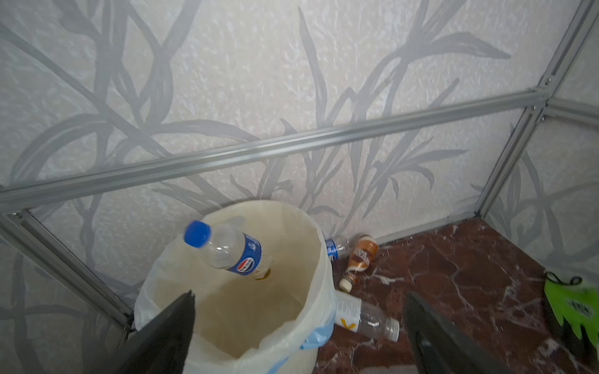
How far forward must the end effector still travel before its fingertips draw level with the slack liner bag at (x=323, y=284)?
Approximately 13.6 cm
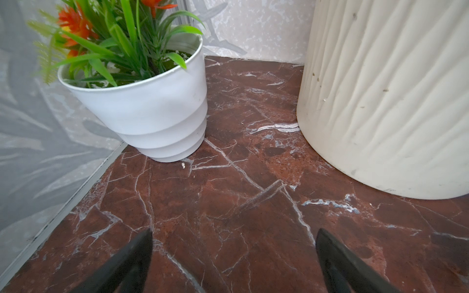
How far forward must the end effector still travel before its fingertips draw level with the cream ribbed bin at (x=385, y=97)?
Approximately 6.0 cm
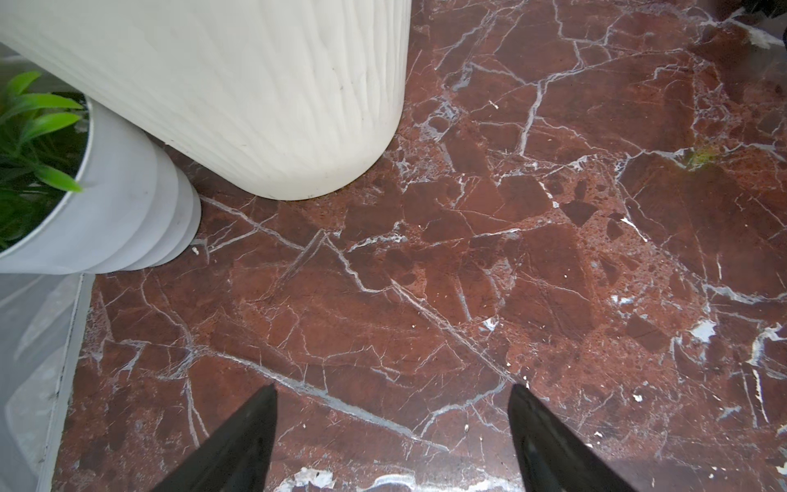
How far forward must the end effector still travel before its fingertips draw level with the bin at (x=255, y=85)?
Approximately 8.9 cm
